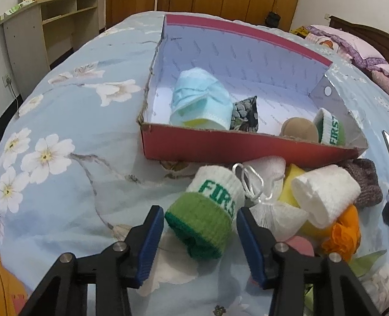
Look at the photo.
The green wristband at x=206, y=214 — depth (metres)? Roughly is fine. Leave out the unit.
0.11
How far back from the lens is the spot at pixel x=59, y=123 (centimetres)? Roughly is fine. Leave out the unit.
18
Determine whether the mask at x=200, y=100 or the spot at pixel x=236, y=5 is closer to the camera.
mask at x=200, y=100
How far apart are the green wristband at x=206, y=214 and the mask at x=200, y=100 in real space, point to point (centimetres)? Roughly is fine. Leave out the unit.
11
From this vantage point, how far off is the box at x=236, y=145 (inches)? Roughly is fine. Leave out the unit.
6
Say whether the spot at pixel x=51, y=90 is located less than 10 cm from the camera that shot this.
no
